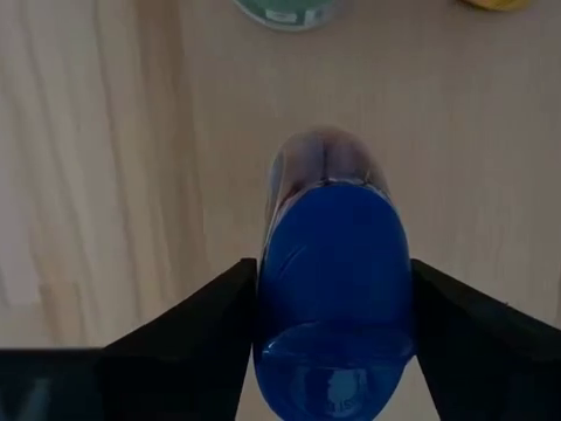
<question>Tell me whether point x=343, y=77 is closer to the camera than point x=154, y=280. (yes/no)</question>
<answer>yes</answer>
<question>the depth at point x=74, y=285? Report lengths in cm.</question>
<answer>25.8 cm</answer>
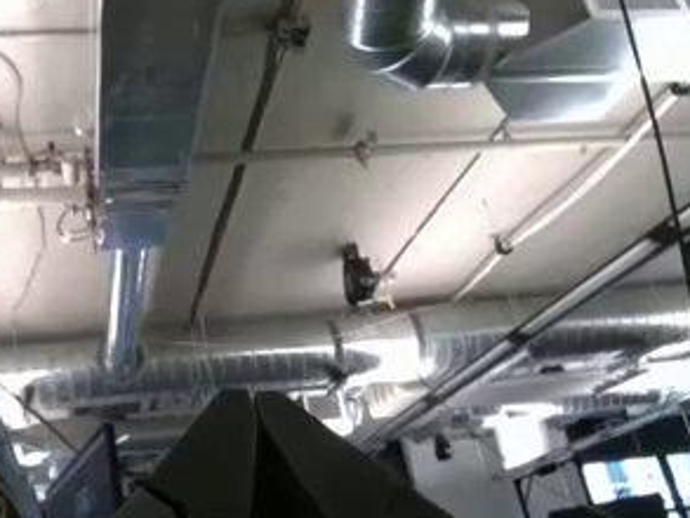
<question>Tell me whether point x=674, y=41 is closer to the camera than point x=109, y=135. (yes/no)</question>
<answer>no</answer>
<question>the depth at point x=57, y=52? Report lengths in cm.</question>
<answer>228.2 cm</answer>
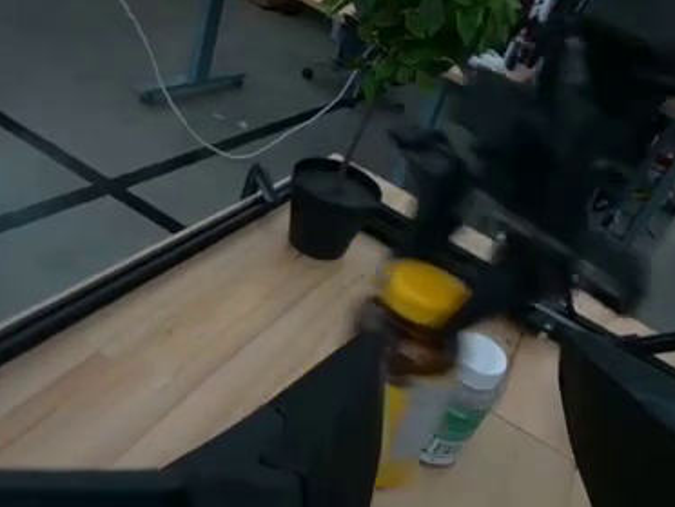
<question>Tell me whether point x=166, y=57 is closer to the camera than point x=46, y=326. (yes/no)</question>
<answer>no</answer>
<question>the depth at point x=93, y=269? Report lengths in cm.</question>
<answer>180.6 cm</answer>
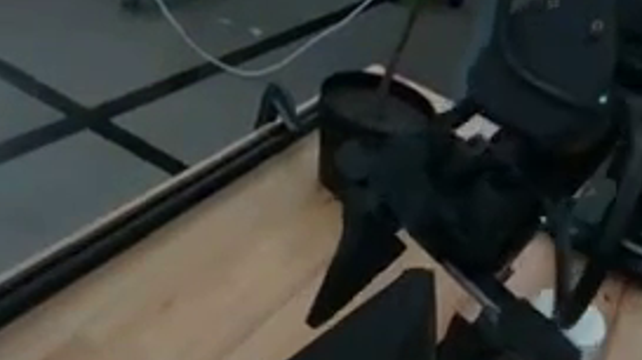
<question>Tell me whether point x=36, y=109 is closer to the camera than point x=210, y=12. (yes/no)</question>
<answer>yes</answer>
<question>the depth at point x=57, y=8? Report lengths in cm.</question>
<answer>266.4 cm</answer>
